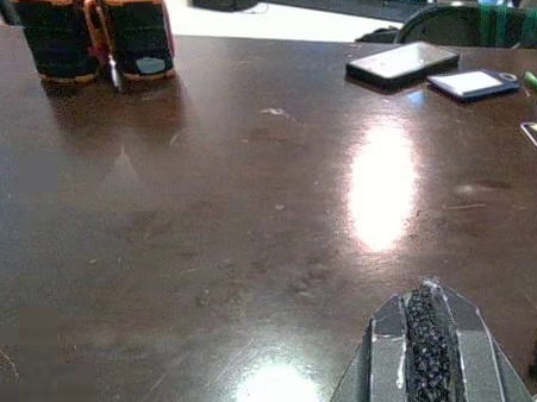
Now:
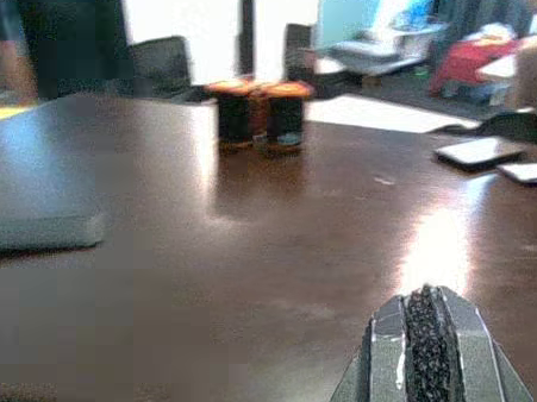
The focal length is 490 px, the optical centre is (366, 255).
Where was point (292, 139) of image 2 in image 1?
[153, 65]
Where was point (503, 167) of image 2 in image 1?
[433, 79]
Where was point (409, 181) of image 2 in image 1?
[314, 110]
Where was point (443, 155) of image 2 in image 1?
[357, 70]
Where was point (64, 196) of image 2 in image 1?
out of view
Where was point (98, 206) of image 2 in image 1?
out of view
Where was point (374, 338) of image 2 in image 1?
on the gripper
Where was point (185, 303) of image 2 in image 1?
out of view
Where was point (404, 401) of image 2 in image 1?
on the gripper
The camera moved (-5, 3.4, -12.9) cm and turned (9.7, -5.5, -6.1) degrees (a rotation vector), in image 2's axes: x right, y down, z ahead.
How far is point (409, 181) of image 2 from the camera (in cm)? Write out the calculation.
Match in image 1: (314, 110)
Lens distortion: small
Corrected for the turn = (314, 110) rotated by (-9.7, 5.5, 6.1) degrees = (373, 195)
Shift in x = 373 − 409 = -36 px
Pixels from centre = 373 − 366 = 7 px
Depth = (focal length × move right − pixels from centre × move ahead) ÷ shift = (490 × (-5) − 7 × (-12.9)) ÷ (-36) = (-2450 − (-90.3)) ÷ (-36) = -2359.7 ÷ (-36) = 65.5 cm
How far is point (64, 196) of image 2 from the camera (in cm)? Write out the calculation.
Match in image 1: out of view, so can't triangulate
Estimated depth ≈ 51.5 cm
